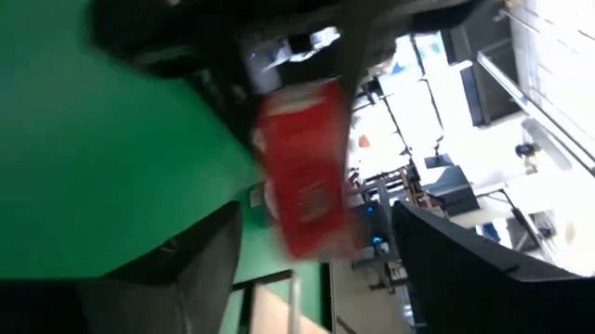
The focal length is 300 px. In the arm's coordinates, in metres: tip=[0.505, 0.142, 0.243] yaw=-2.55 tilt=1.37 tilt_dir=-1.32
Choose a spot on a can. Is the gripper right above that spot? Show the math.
Can: at (302, 181)
Going straight down, the gripper lands at: (312, 220)
Offset right in the image ≈ -0.011 m
Offset up in the image ≈ 0.010 m
Image right, in the arm's axes = (cos(yaw), sin(yaw)) = (cos(-2.55), sin(-2.55)) = (-0.830, -0.558)
Image up, in the arm's axes = (-sin(yaw), cos(yaw)) = (0.558, -0.830)
Move = offset right · image right + offset up · image up = -0.011 · (-0.830, -0.558) + 0.010 · (0.558, -0.830) = (0.015, -0.002) m
Target = tip + move = (0.505, 0.142) + (0.015, -0.002) = (0.520, 0.140) m
Distance to move = √(0.015² + (-0.002)²) = 0.015 m
Lined up (within 0.02 m)? 0.015 < 0.02, so yes
